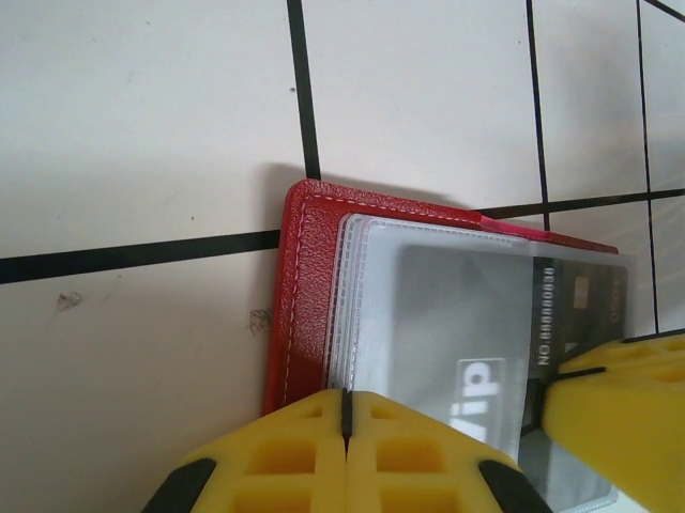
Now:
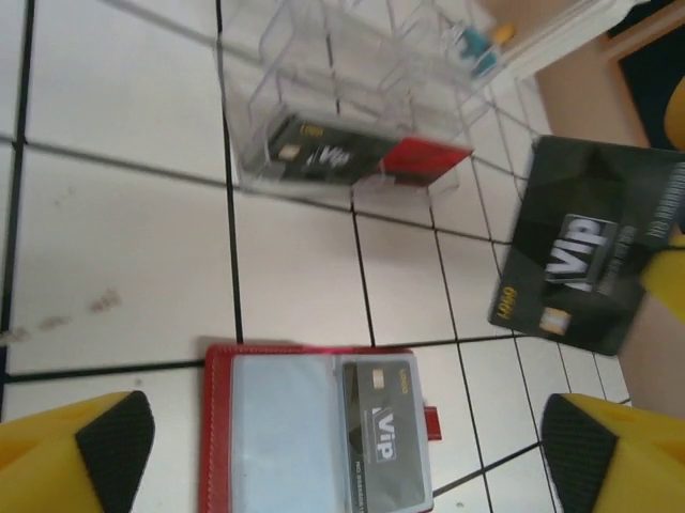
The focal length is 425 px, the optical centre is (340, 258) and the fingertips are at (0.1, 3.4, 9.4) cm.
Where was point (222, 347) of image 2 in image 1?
[317, 191]
